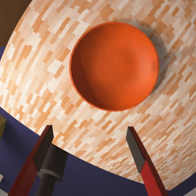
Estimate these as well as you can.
The range from the camera to the point at (176, 139) is 31.1 centimeters.
As the crow flies, the bowl @ (114, 66) to the point at (176, 134) is 26.7 centimeters.
From the viewpoint of this photo, the bowl @ (114, 66) is 23.0 centimeters away.
Between the point at (176, 134) and the point at (121, 195), the one more in the foreground is the point at (176, 134).
The point at (69, 71) lies at roughly 20.3 centimeters from the camera.
The point at (153, 106) appears at a camera distance of 26.8 centimeters.
